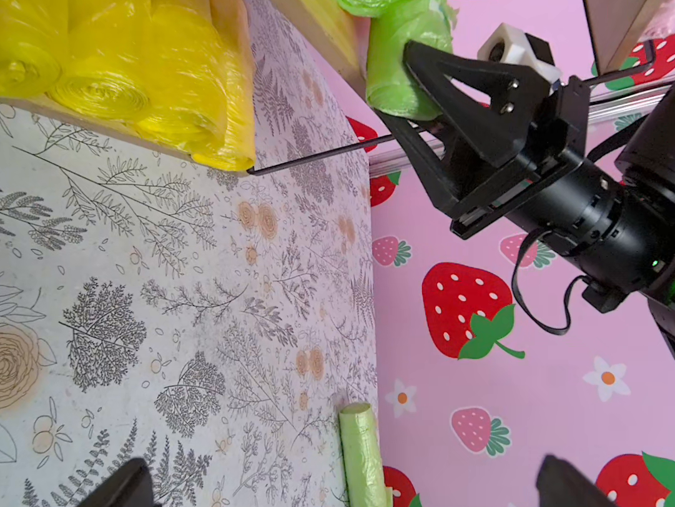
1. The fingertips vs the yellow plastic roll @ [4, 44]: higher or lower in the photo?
lower
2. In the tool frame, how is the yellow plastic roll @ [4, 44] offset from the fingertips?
left 15.2 cm, up 7.5 cm, forward 13.6 cm
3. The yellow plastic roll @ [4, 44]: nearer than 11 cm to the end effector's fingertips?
no
